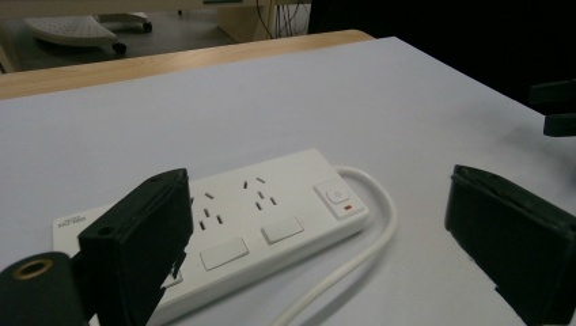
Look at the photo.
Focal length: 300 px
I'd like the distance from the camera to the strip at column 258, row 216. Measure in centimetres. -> Approx. 22.0 cm
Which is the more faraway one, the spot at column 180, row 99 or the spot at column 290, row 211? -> The spot at column 180, row 99
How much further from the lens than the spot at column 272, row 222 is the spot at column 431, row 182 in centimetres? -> Approx. 9.8 cm
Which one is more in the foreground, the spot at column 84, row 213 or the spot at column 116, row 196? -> The spot at column 84, row 213
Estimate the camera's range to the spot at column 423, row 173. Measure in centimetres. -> Approx. 32.6 cm
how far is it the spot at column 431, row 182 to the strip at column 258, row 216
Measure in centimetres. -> Approx. 20.2 cm
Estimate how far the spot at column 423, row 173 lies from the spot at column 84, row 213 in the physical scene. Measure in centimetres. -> Approx. 31.6 cm
